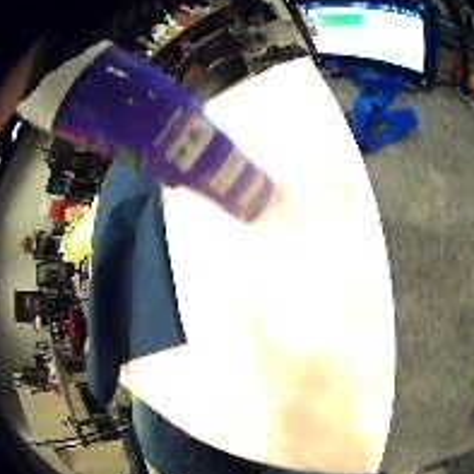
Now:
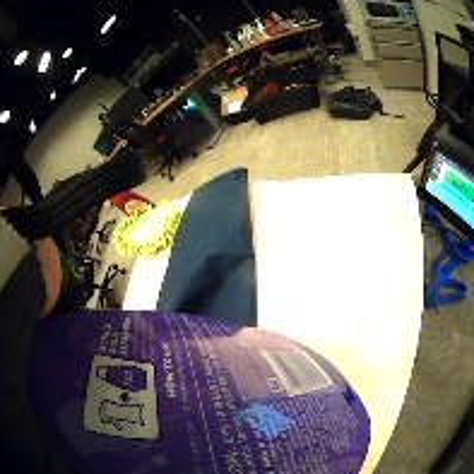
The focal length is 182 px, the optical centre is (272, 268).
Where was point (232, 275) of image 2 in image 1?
[141, 220]
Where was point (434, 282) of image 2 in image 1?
[361, 120]
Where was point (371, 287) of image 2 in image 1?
[279, 154]
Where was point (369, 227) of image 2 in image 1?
[264, 105]
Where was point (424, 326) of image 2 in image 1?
[378, 172]
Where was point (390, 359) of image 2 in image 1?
[340, 233]
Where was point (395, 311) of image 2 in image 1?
[320, 166]
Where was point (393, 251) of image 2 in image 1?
[296, 110]
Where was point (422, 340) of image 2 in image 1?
[382, 194]
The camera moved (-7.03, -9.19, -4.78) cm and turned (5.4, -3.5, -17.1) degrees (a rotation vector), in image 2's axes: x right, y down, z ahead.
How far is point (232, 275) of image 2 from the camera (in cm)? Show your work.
Match in image 1: (141, 220)
Lens distortion: too large to triangulate
Depth by eye ~ 25.1 cm
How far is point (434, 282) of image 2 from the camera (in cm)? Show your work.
Match in image 1: (361, 120)
Lens distortion: too large to triangulate
Depth by eye ~ 15.1 cm
